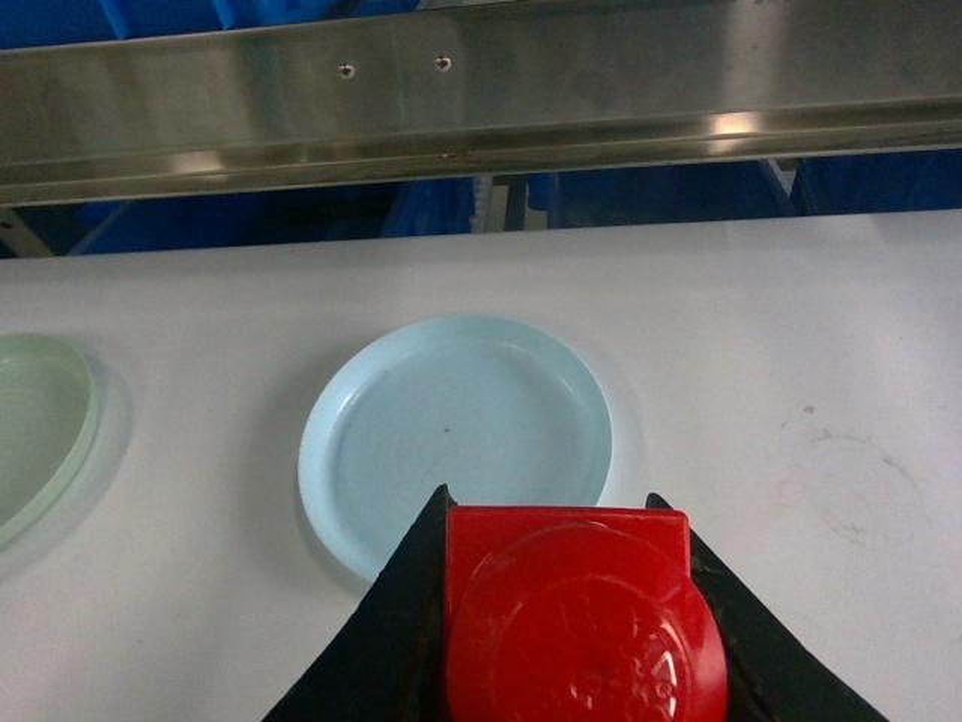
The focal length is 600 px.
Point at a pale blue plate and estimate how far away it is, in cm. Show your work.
Location: (451, 436)
Edges: (298, 484), (595, 381)
Apparent size = sqrt((595 - 298)^2 + (484 - 381)^2) = 314 px
True size ≈ 18.1 cm
Distance = focal length * true size / apparent size = 600 * 18.1 / 314 = 34.6 cm
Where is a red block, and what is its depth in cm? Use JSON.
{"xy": [579, 617], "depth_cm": 6.1}
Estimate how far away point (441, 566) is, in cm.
7.5
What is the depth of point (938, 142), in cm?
36.0
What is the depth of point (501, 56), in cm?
32.8
